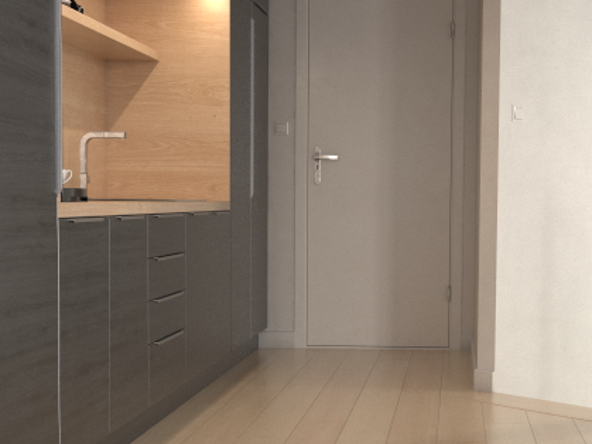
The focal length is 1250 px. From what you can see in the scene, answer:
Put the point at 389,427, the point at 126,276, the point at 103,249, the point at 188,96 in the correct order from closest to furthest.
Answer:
the point at 103,249 < the point at 126,276 < the point at 389,427 < the point at 188,96

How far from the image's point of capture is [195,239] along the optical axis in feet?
17.5

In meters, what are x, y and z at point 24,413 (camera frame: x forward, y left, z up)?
(3.27, 0.68, -0.49)

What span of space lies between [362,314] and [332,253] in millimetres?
393

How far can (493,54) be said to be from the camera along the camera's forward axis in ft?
18.4

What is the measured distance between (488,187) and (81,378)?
2.49 m

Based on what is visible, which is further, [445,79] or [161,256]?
[445,79]

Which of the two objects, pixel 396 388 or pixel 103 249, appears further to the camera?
pixel 396 388

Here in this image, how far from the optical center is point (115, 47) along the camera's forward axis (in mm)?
5635

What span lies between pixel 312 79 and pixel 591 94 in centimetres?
187

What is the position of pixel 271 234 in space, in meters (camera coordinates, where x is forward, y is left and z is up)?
(7.34, 0.13, -0.07)

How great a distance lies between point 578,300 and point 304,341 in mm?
1918

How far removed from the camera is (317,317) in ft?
24.0

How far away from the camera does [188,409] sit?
5198mm

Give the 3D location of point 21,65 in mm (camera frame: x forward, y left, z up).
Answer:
(3262, 677, 387)

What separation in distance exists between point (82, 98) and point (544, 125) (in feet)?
6.90

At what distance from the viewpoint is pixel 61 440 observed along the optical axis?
357 centimetres

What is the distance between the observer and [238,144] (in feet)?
20.8

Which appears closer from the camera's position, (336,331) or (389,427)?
(389,427)

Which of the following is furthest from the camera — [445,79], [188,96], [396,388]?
[445,79]

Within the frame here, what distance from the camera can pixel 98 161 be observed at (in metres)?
6.05

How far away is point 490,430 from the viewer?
467cm

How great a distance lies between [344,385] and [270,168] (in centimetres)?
187
